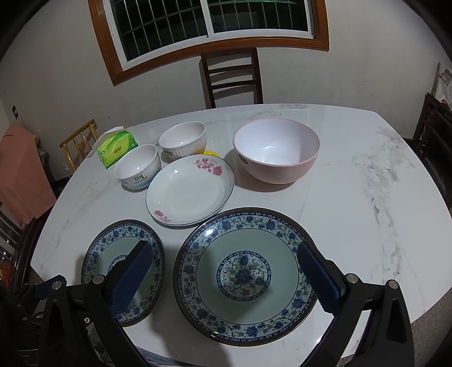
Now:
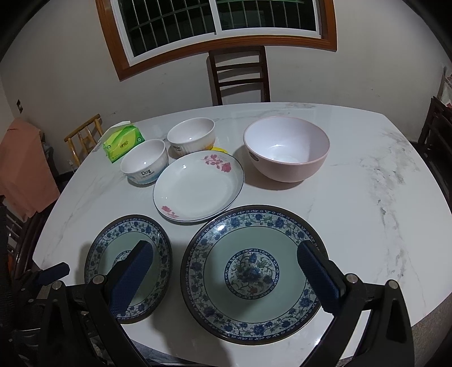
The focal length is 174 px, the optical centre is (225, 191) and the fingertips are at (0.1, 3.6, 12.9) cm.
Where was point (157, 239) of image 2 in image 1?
[150, 243]
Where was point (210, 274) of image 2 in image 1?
[202, 276]
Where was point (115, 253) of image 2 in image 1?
[110, 258]
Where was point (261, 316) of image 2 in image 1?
[254, 318]
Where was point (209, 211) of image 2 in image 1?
[200, 214]
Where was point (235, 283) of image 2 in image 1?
[227, 286]
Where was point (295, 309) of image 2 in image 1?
[288, 310]
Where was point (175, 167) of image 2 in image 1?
[167, 172]
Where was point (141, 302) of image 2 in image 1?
[137, 305]
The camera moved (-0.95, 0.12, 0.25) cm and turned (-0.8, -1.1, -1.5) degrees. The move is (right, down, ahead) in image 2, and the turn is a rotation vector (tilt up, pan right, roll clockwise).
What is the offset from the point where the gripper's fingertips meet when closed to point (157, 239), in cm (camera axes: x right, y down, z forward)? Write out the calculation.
In image 1: (150, 243)
Lens distortion: too large to triangulate
Depth by eye ~ 26.3 cm
Right of the camera ~ -11.1 cm
Down from the camera ~ 7.8 cm
Offset = (right, down, depth) - fingertips = (-11.1, 7.8, 26.3) - (0.1, 3.6, 12.9) = (-11.2, 4.2, 13.4) cm
Between the fingers? no
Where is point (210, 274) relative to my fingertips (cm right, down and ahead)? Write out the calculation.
In image 1: (202, 276)
Lens distortion: small
With the camera's turn undone = (202, 276) rotated by (0.8, 1.1, 1.5) degrees = (203, 272)
Disparity in x = 203 - 210 = -7 px, too small to triangulate
Depth by eye ~ 22.3 cm
Right of the camera ~ -2.1 cm
Down from the camera ~ 11.5 cm
Offset = (right, down, depth) - fingertips = (-2.1, 11.5, 22.3) - (0.1, 3.6, 12.9) = (-2.2, 7.9, 9.4) cm
Between the fingers? no
